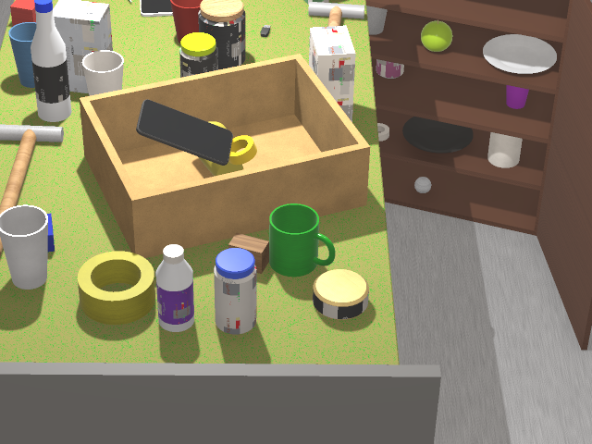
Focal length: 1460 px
> Give the depth of the mug near 296,240 relative to the camera. (Unit: m) Roughly is fine. Digits only.
2.2
> How far into the scene is the box near 334,63, counting from the camera, in m? Roughly is fine. Digits only.
2.5
> So how far is the bottle near 175,290 from the cup near 103,71, in m? Roughly is fine. Digits only.
0.6
> For the cup near 103,71 and the bottle near 175,290, which is farther from the camera?
cup
> How much farther into the scene does pixel 29,64 lie than pixel 353,305, in m? Roughly is fine. Digits only.
0.5
